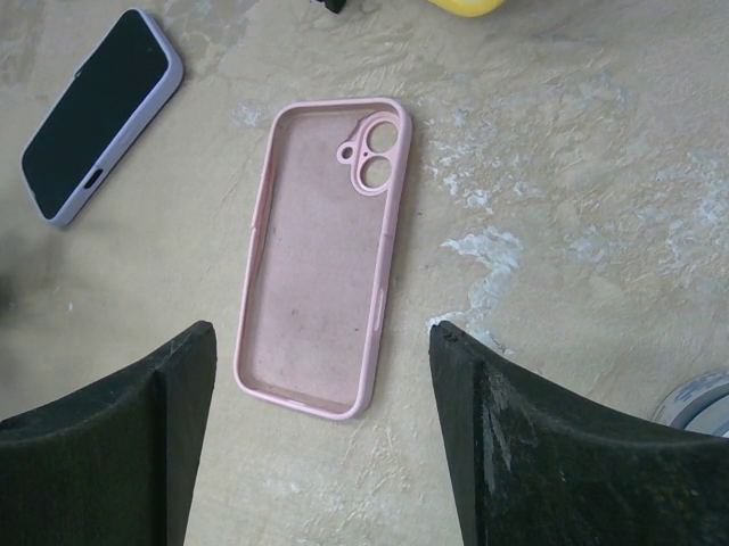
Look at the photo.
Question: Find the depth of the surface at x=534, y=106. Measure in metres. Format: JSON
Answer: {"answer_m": 0.215}

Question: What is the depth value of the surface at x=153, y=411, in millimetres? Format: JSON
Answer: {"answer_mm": 91}

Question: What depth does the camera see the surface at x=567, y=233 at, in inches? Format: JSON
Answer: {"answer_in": 8.0}

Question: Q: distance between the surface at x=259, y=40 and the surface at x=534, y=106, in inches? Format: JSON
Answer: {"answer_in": 6.4}

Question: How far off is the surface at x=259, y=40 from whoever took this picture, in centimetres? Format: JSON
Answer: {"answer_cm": 28.2}

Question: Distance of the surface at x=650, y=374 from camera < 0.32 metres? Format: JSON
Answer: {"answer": true}

